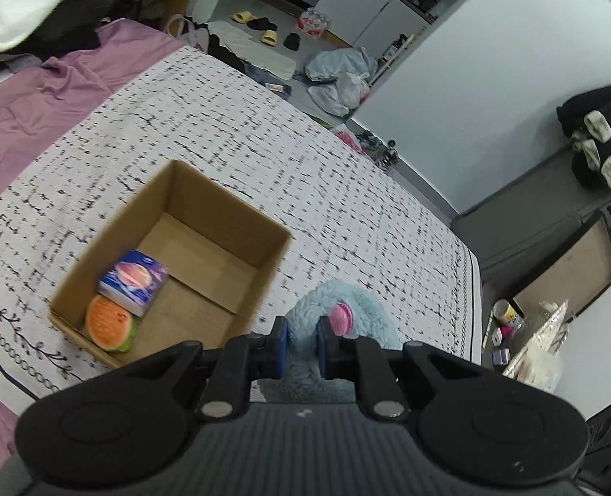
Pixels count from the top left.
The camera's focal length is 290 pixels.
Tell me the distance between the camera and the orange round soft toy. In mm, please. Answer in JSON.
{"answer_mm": 226}
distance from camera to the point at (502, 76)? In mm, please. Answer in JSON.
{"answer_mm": 993}
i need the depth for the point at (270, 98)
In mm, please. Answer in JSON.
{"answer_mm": 567}
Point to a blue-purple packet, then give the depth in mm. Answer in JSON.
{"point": [134, 282], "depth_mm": 250}
